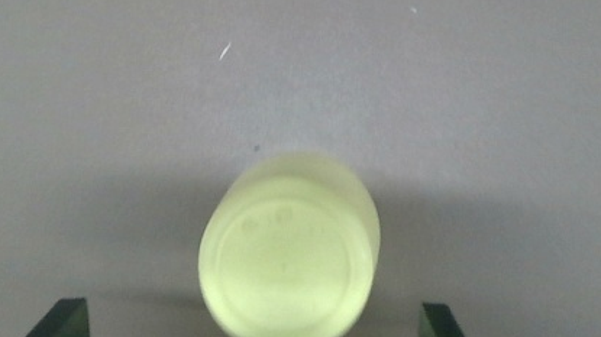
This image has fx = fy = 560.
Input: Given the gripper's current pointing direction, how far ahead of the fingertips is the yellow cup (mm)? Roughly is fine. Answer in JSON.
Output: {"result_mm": 10}
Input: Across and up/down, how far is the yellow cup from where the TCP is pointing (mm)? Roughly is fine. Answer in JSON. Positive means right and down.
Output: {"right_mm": 9, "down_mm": -15}
